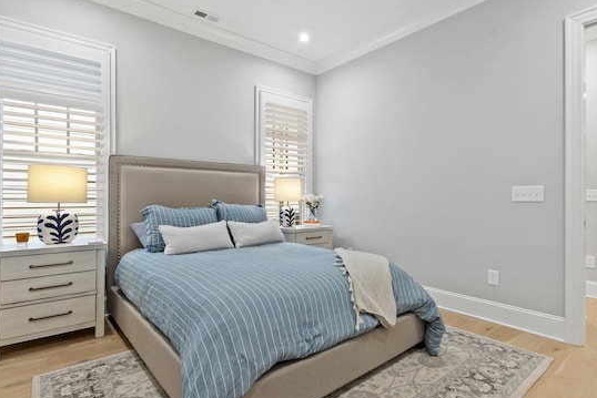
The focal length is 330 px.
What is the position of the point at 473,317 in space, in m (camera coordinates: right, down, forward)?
(1.56, 1.06, 2.94)

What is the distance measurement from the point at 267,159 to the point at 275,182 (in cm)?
39

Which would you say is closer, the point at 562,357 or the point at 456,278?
the point at 562,357

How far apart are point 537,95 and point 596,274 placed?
7.53ft

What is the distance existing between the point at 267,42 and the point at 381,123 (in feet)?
5.47

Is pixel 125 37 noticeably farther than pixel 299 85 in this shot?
No

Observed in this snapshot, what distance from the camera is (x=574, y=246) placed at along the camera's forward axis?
2401 millimetres

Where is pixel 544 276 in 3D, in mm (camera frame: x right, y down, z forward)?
(1910, 603, 2560)

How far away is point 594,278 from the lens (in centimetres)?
356

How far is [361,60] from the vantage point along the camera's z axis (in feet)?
13.2

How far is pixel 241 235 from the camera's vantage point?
2.93 m

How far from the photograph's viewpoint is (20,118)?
261 cm

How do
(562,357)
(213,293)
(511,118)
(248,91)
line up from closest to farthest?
(213,293), (562,357), (511,118), (248,91)

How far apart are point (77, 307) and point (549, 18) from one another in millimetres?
4199

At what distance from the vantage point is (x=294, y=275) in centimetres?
182

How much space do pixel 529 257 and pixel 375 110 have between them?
84.5 inches

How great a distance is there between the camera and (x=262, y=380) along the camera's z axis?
4.60 feet

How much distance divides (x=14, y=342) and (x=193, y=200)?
5.66 feet

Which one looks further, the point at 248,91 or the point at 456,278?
the point at 248,91

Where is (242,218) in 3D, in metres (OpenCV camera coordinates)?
(-0.55, 0.19, 3.21)

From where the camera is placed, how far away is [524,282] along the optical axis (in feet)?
8.74

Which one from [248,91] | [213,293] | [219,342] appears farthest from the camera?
[248,91]

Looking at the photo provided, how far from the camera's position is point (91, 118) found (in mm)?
2915
